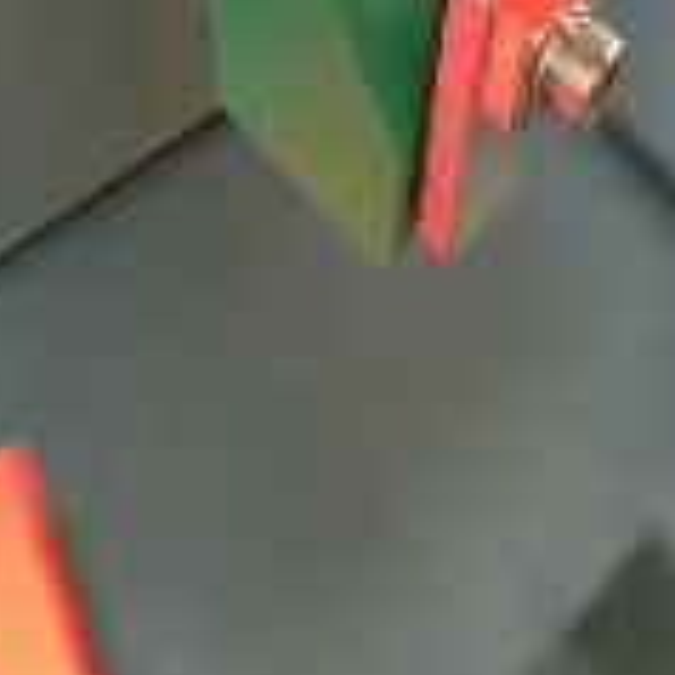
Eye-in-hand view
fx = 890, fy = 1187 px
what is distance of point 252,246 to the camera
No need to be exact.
About 35 centimetres.
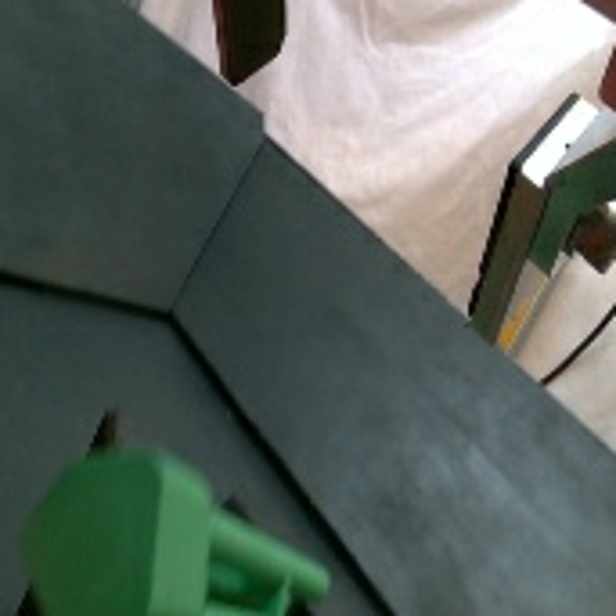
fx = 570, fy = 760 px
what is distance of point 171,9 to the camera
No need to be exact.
About 95 centimetres.
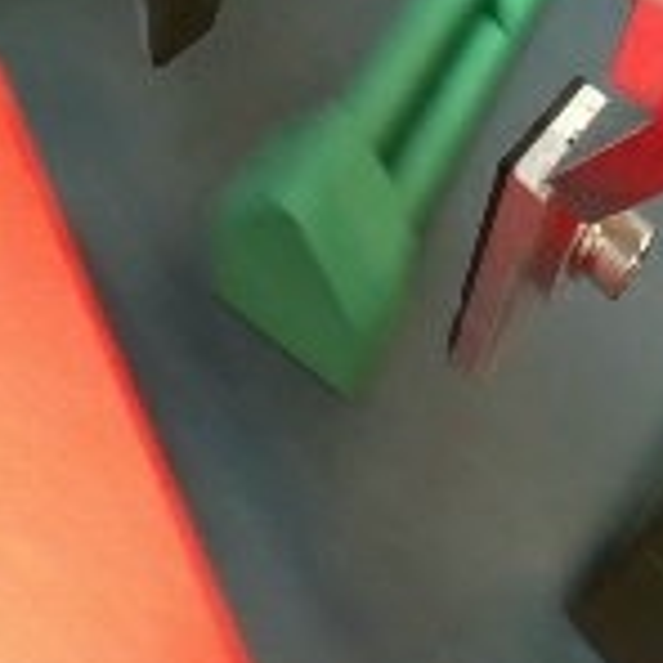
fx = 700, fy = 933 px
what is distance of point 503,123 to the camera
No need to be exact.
About 20 centimetres.
